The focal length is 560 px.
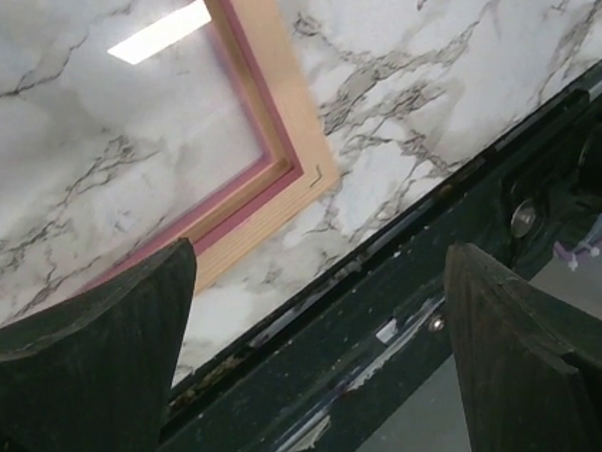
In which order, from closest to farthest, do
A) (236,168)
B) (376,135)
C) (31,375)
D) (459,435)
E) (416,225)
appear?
(31,375), (236,168), (376,135), (416,225), (459,435)

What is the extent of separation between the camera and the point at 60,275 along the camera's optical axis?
0.691 ft

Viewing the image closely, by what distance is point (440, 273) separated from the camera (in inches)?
13.81

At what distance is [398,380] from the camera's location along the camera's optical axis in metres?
0.37

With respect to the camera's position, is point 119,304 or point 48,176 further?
point 48,176

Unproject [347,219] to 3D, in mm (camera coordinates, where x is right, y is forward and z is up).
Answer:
(24, 289, 4)

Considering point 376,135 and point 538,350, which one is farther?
point 376,135

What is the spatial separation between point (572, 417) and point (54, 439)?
2.80 inches

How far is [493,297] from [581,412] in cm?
3.8

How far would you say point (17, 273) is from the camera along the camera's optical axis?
20.1 centimetres

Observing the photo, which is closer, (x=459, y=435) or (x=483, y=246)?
(x=483, y=246)

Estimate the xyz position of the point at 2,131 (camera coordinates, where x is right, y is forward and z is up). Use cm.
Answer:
(-9.4, 18.0, 3.0)

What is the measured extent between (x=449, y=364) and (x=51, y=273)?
29.6 cm

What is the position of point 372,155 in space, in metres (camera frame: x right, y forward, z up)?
(0.037, 0.282, 0.036)

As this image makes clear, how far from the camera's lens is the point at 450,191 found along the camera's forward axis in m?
0.33

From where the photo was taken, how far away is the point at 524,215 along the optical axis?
1.258 feet

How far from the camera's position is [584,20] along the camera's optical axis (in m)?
0.35

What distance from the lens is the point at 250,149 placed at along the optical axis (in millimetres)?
237

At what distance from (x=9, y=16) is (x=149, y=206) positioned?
0.08m

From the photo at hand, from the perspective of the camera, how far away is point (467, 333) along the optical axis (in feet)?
0.41

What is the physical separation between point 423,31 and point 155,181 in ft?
0.49

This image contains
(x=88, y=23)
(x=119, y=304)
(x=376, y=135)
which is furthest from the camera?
(x=376, y=135)

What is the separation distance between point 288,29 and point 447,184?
0.15 metres
